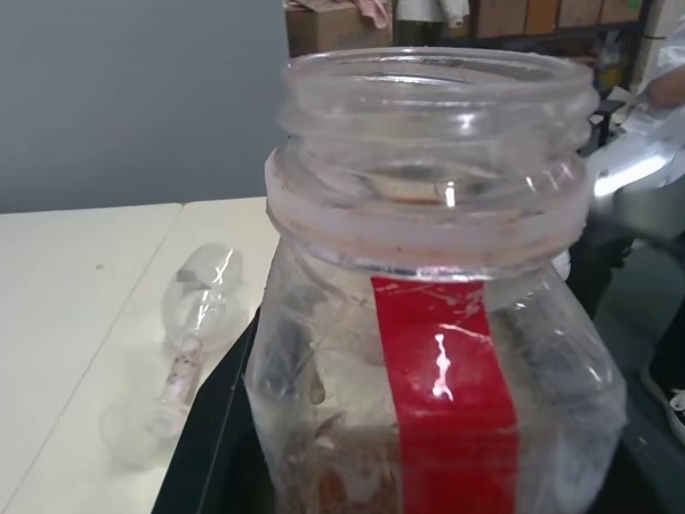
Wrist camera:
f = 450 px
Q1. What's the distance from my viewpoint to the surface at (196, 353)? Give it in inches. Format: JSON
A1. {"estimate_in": 13}

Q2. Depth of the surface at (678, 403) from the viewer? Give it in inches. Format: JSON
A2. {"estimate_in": 37}

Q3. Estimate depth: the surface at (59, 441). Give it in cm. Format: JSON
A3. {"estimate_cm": 31}

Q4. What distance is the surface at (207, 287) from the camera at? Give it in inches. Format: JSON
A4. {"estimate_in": 14}

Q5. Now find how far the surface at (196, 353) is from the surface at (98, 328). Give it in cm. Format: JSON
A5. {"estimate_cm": 14}

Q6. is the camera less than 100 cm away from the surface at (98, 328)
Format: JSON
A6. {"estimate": true}

